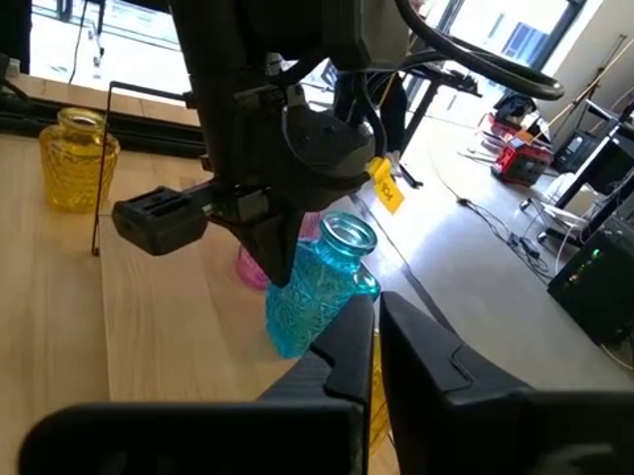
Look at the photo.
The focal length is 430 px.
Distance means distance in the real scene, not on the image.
Question: I'd like to know the distance between the spot at (99,42) and the spot at (455,112). Roughly is fine.
Answer: 3.3 m

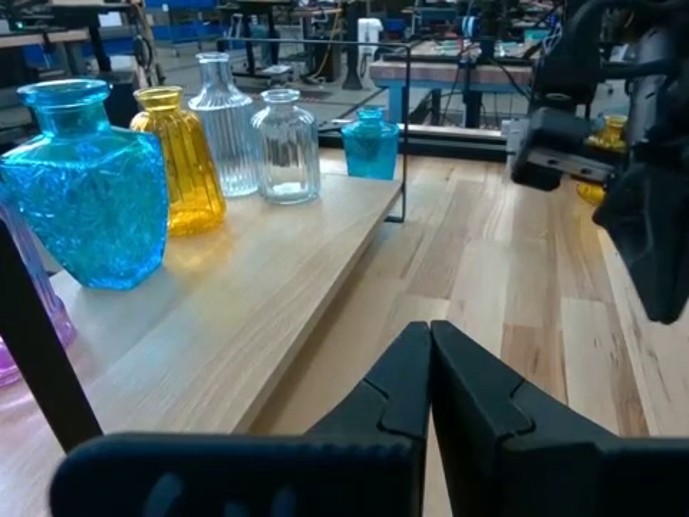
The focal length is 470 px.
Question: I'd like to know the distance between the spot at (46,40) and the spot at (164,318). Roughly is fine.
Answer: 3.9 m

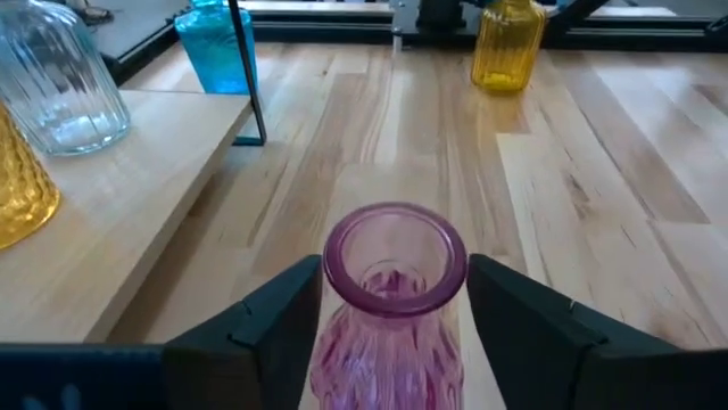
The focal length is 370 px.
Question: I'd like to know the distance between the spot at (365,164) and the spot at (354,262). Roughly is fine.
Answer: 0.2 m

